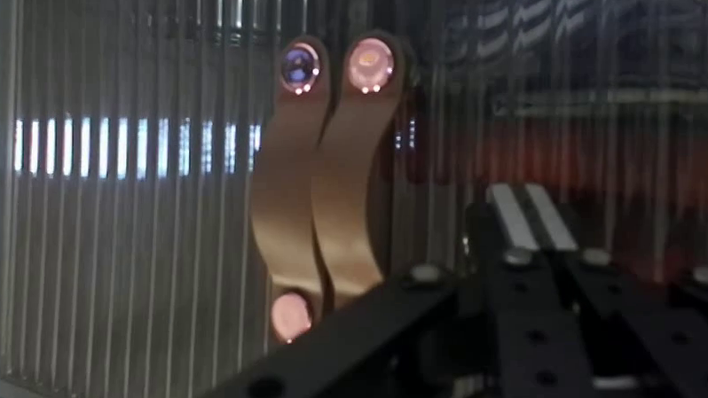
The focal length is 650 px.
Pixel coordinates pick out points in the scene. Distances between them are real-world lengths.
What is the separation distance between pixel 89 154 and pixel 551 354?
9.29 inches

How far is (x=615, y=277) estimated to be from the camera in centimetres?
12.2

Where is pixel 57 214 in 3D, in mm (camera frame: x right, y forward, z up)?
(-128, 291, -6)

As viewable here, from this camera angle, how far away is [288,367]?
0.098 metres

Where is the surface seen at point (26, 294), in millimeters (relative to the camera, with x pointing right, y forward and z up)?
(-145, 303, -42)

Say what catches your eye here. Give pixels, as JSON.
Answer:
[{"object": "handles", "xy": [350, 188]}]

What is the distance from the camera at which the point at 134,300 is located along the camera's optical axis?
0.267 m

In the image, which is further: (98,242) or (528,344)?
(98,242)

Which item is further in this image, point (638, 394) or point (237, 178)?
point (237, 178)

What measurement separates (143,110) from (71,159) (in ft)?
0.157

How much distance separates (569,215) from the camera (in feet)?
0.490

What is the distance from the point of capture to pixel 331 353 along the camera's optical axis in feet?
0.329

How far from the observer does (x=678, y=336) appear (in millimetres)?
96

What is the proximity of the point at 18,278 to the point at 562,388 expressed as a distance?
0.283 meters

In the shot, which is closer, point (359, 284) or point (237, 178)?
point (359, 284)

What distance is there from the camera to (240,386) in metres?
0.095

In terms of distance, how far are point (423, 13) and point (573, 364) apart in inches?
5.19

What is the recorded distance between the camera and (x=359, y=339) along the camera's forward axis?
10.3 centimetres
